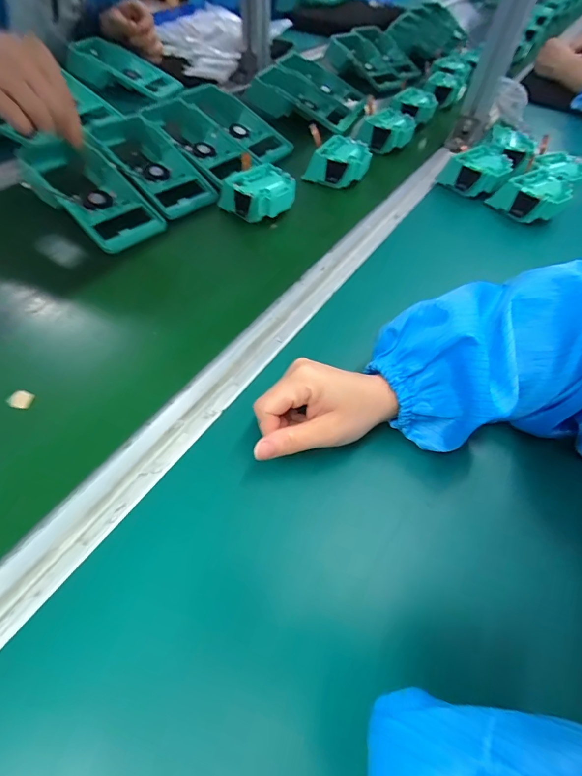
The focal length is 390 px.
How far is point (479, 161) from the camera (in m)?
0.553
